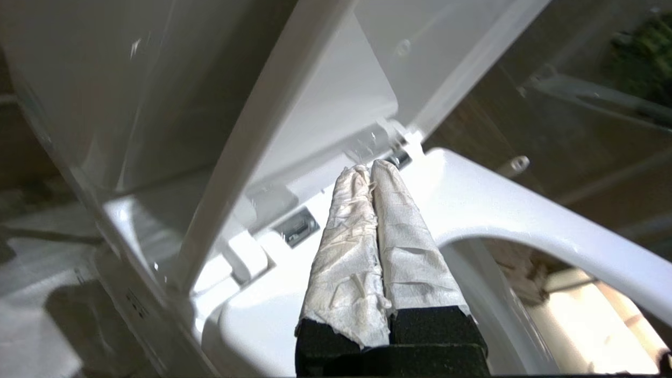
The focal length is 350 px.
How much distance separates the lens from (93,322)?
0.537 m

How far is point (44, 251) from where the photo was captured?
1.794ft

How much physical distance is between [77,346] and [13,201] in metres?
0.256

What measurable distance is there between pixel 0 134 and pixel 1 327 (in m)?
0.266

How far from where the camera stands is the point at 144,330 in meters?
0.536

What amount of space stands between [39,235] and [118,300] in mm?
166

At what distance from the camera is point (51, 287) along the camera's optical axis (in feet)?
1.740

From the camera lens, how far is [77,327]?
1.718 feet

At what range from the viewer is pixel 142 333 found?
54.1cm

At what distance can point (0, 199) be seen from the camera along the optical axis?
549mm

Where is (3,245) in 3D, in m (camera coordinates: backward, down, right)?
(-0.524, 0.085, -0.504)

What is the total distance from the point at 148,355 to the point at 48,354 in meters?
0.129

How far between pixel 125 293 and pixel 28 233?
18.3 centimetres

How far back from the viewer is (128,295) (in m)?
0.536

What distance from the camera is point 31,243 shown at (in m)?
0.544

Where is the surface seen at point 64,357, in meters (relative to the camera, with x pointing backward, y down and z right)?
(-0.500, 0.245, -0.394)

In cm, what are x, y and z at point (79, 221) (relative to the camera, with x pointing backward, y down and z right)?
(-59.4, 5.6, -44.0)

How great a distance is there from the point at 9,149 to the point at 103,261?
205 mm
